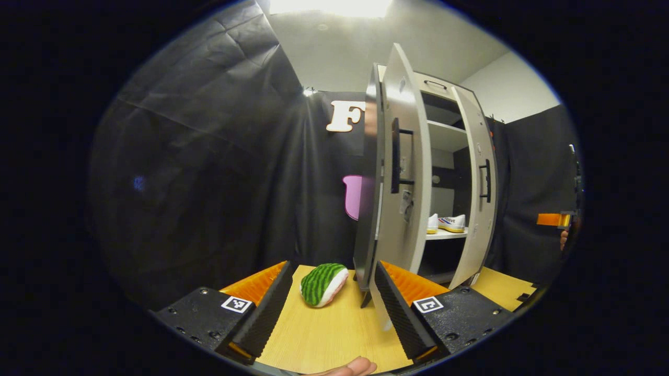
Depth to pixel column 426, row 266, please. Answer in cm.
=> Approx. 57.9 cm.
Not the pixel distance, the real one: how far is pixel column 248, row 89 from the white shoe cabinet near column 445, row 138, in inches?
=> Approx. 32.7 in.
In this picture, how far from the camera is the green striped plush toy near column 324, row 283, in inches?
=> Approx. 20.7 in.
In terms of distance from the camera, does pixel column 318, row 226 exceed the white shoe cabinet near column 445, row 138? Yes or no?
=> Yes.
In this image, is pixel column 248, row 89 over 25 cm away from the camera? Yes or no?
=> Yes.
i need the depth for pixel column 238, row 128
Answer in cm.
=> Approx. 46.8 cm.
